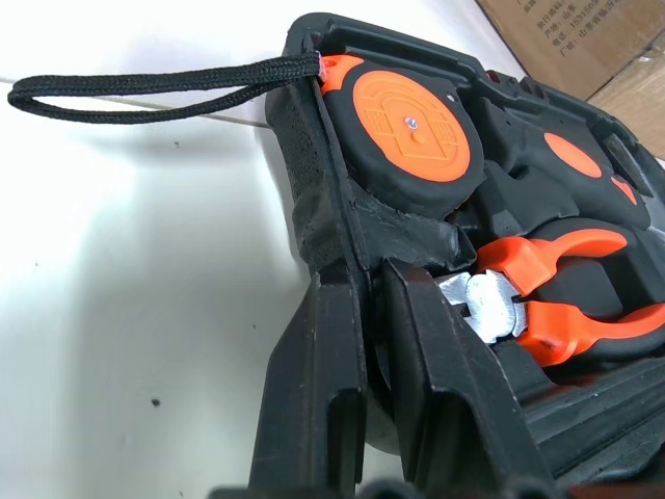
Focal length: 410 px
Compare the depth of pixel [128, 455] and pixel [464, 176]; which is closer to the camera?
pixel [128, 455]
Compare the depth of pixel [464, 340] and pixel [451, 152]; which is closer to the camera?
pixel [464, 340]
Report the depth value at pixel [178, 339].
about 4.1 inches
